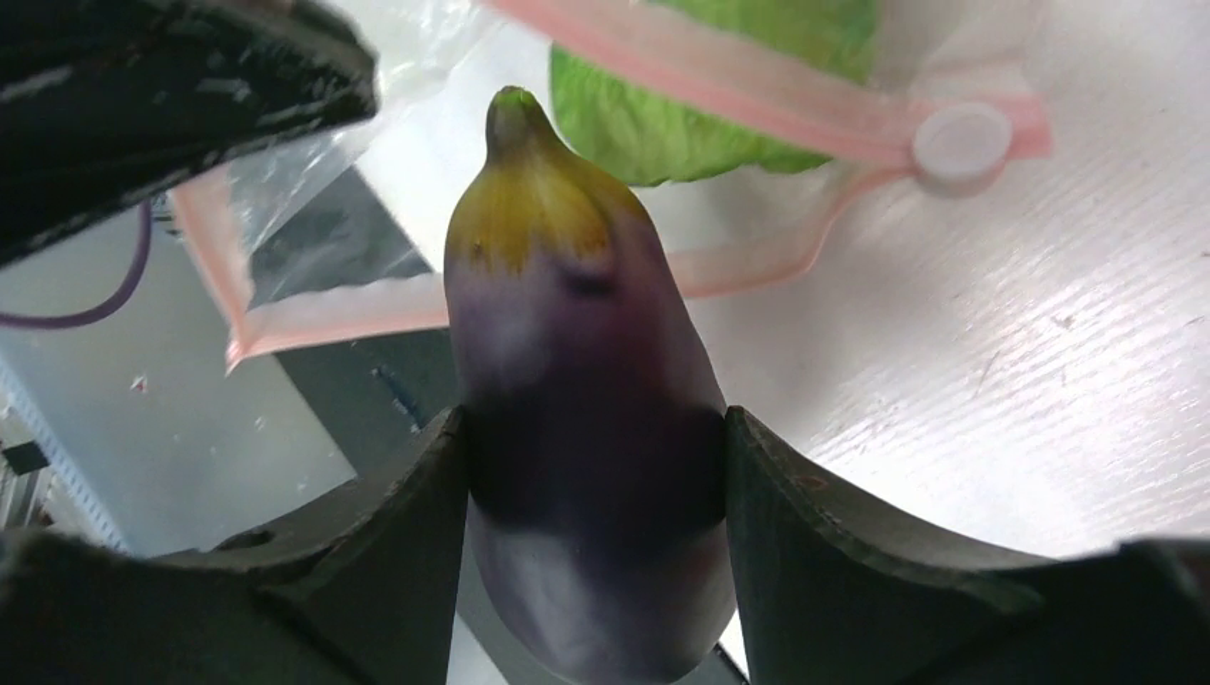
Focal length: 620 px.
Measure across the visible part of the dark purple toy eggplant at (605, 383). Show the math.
Real size ≈ 5.3 cm
Edges: (463, 397), (713, 373)
Size in pixels = √((713 - 463)² + (397 - 373)²) = 251 px
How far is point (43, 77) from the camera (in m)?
0.08
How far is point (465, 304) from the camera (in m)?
0.12
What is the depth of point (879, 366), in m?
0.19
